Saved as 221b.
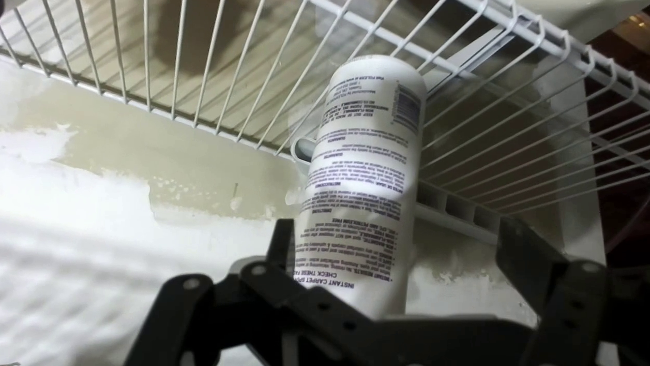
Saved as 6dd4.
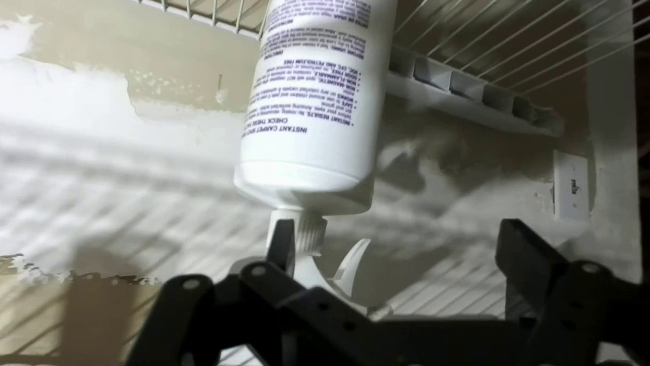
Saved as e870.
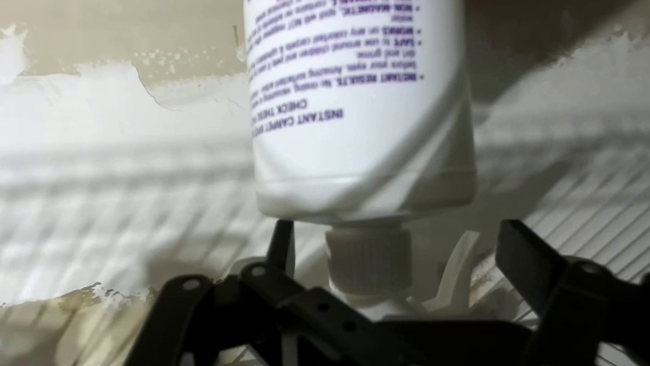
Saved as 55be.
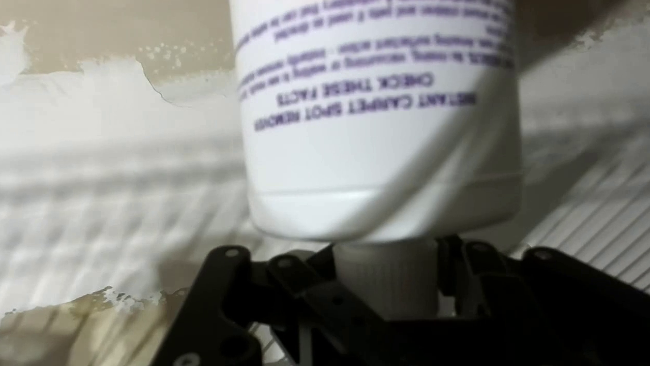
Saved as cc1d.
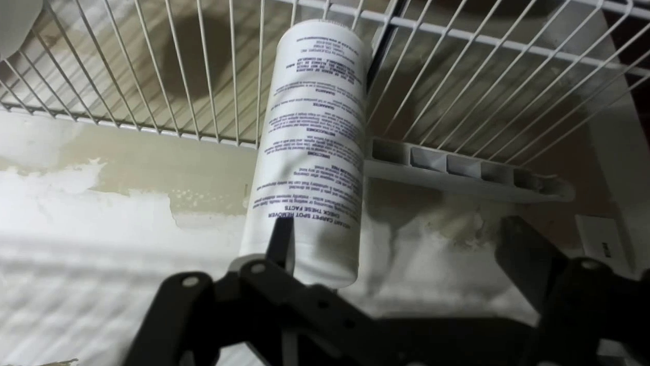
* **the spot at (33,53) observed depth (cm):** 37.9
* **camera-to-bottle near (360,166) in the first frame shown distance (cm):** 24.2
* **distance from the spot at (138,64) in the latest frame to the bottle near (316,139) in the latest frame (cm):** 24.0
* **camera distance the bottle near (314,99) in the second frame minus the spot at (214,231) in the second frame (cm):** -23.2
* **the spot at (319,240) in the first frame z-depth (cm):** 22.8
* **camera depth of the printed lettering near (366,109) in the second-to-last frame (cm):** 10.1
